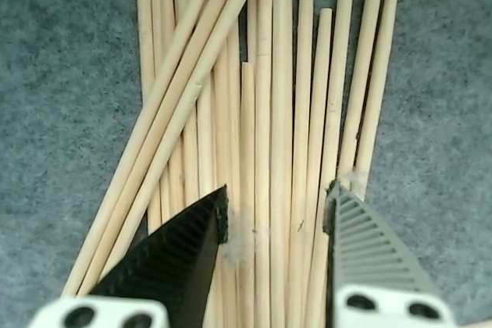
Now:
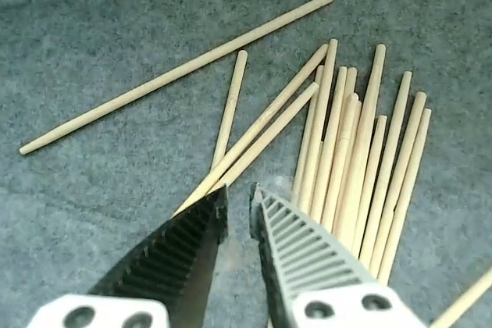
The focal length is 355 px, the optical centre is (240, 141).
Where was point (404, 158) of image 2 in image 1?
[363, 63]
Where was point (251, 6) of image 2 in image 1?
out of view
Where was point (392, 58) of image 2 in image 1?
out of view
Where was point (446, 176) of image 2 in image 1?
[427, 77]
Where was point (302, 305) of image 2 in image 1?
on the gripper
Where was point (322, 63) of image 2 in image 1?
out of view
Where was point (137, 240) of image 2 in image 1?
[45, 234]
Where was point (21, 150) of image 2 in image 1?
out of view
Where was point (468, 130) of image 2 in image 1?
[456, 3]
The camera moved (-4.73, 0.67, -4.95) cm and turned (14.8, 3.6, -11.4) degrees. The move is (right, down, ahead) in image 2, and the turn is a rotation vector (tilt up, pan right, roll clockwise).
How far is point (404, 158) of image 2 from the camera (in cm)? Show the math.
Match in image 1: (363, 63)
Lens distortion: small
With the camera's turn undone = (363, 63) rotated by (-14.8, -3.6, 11.4) degrees = (341, 179)
Shift in x = 341 - 404 = -63 px
Pixels from centre = 341 - 240 = 101 px
Depth = (focal length * move right - pixels from centre * move ahead) / shift = (355 * (-4.73) - 101 * (-4.95)) / (-63) = (-1679.15 - (-499.95)) / (-63) = -1179.2 / (-63) = 18.7 cm
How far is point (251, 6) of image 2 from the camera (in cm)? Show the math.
Match in image 1: out of view, so can't triangulate
Estimated depth ≈ 19.7 cm
